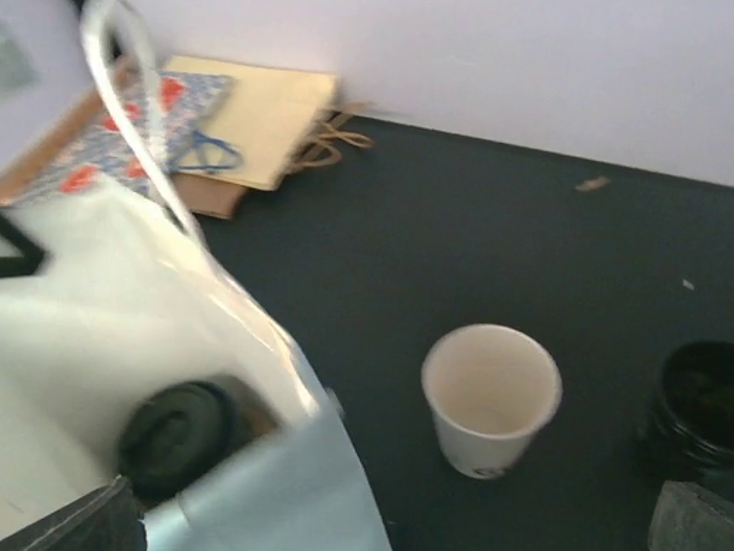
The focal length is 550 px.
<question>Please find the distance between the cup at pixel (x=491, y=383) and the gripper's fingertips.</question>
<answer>33.8cm</answer>
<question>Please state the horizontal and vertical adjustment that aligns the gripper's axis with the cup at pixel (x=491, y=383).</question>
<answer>7.7cm right, 15.5cm down</answer>
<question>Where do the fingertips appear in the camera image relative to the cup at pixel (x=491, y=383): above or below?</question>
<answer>below</answer>
